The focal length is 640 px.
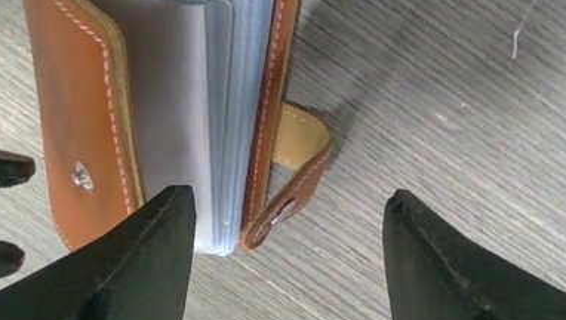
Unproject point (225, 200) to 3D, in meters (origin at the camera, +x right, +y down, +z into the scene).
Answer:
(-0.015, 0.011, 0.174)

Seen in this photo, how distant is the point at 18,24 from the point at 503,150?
6.00 inches

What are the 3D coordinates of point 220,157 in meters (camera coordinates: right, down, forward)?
(-0.016, -0.001, 0.166)

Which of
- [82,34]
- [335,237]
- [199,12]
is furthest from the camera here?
[335,237]

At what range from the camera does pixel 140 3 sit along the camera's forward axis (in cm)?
14.0

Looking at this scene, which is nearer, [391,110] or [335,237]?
[391,110]

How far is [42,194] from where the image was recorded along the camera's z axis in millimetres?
246

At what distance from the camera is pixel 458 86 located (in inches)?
6.60

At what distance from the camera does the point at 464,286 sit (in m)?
0.086

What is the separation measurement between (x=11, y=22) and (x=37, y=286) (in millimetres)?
139

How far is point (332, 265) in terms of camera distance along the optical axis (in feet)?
0.722

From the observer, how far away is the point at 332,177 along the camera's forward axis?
0.650 ft

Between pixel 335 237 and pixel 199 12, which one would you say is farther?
pixel 335 237

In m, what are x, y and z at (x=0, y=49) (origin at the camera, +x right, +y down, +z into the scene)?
(-0.093, -0.037, 0.211)

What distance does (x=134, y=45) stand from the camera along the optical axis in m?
0.143

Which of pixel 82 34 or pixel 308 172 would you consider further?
pixel 308 172

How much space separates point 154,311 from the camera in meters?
0.107

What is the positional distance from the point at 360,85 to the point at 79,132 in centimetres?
7.7

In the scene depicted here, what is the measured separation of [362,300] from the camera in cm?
22.5

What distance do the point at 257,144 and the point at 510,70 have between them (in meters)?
0.069

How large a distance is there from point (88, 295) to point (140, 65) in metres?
0.073

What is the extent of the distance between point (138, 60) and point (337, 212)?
0.288ft

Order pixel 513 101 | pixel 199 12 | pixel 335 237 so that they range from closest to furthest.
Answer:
pixel 199 12 → pixel 513 101 → pixel 335 237
